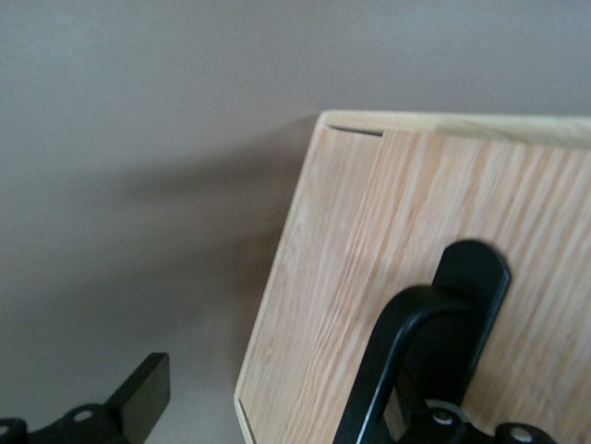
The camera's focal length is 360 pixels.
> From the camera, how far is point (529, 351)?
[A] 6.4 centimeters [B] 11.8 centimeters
[B]
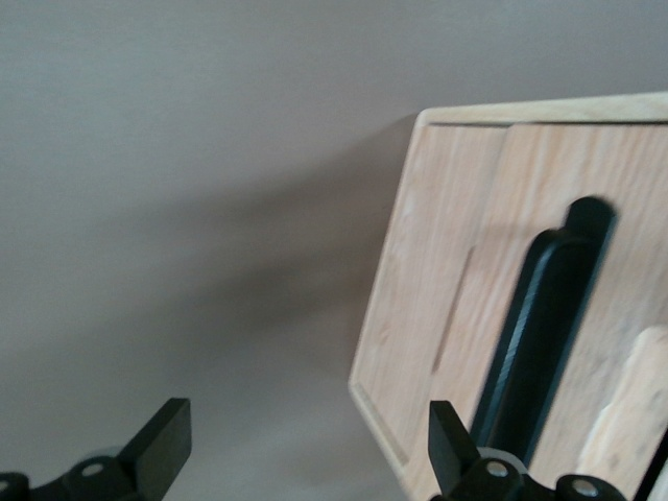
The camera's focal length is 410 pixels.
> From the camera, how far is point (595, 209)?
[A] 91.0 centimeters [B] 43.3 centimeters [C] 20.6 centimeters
[C]
